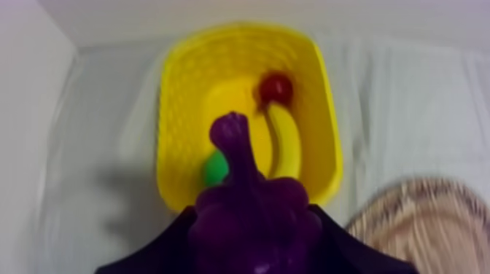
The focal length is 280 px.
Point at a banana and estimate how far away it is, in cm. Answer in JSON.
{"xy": [286, 168], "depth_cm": 35.7}
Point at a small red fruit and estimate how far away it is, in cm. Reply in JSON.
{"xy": [276, 84], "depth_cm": 38.8}
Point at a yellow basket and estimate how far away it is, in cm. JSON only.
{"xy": [218, 63], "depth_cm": 39.8}
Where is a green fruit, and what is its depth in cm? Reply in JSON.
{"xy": [216, 164], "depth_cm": 34.8}
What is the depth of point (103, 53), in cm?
48.0
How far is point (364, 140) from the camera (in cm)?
40.0
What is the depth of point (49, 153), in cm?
42.4
